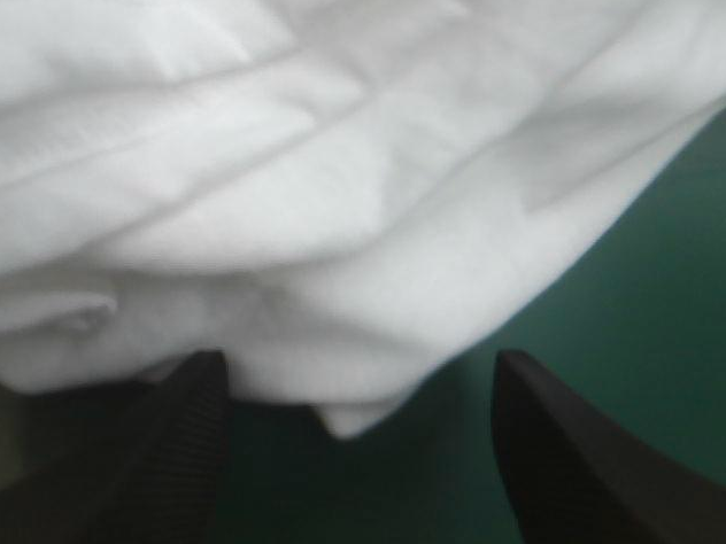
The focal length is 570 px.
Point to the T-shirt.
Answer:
[341,191]

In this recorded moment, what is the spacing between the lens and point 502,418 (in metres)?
0.114

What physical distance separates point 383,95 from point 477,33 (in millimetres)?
29

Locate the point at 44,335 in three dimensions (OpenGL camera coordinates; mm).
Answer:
(-63, -13, -114)

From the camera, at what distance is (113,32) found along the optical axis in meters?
0.115

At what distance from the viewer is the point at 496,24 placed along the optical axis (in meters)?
0.139

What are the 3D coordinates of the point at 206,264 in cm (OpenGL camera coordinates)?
(-3.2, 0.2, -11.7)

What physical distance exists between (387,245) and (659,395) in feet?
0.276

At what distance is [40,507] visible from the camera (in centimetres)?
6.7

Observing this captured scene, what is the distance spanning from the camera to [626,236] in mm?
150

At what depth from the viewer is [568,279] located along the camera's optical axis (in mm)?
147

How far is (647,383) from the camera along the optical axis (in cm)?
15.2

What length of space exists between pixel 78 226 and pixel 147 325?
0.024 m

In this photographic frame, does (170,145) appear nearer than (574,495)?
No

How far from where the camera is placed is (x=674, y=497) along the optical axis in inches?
2.76

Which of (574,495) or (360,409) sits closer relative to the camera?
(574,495)

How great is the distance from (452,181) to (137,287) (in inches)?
2.96
